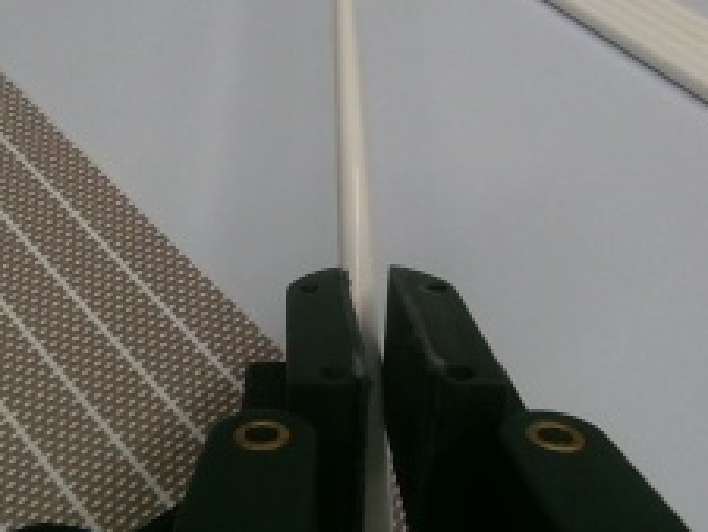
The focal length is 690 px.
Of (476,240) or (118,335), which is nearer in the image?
(118,335)

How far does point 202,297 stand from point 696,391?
0.112 m

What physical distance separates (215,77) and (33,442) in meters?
0.109

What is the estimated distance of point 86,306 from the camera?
0.147 metres

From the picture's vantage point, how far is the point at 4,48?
18.7 cm

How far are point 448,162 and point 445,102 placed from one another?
0.072ft

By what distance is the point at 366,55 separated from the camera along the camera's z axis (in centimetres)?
20.2

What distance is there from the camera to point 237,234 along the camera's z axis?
0.535 ft

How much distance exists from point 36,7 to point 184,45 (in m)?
0.047

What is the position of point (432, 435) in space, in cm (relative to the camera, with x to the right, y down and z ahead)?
(0.8, 1.9, 7.6)

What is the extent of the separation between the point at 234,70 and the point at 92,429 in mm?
108

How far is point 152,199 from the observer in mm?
165

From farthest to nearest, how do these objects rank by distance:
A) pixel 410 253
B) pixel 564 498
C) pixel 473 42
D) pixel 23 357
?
pixel 473 42, pixel 410 253, pixel 23 357, pixel 564 498

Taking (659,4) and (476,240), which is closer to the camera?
(476,240)

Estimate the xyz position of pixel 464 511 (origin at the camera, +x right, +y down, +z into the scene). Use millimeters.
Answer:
(12, 28, 77)

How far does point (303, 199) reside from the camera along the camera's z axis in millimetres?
171

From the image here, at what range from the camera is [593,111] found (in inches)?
7.85

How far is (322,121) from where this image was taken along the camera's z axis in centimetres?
18.6

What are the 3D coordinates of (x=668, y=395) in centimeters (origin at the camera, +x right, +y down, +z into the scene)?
(6.9, 2.8, 15.4)

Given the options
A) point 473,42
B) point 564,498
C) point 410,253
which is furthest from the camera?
point 473,42

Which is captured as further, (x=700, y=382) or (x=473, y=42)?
(x=473, y=42)

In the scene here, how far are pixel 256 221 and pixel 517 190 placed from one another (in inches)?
2.68

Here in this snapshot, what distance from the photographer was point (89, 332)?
0.144 m
